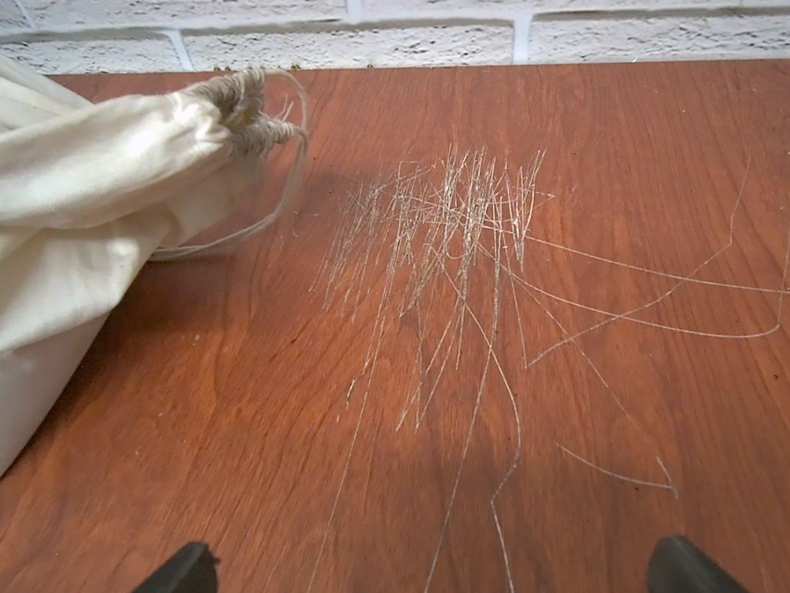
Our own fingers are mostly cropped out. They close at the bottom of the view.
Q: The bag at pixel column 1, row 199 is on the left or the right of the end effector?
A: Left
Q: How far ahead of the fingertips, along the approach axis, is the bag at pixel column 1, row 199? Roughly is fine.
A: 7 centimeters
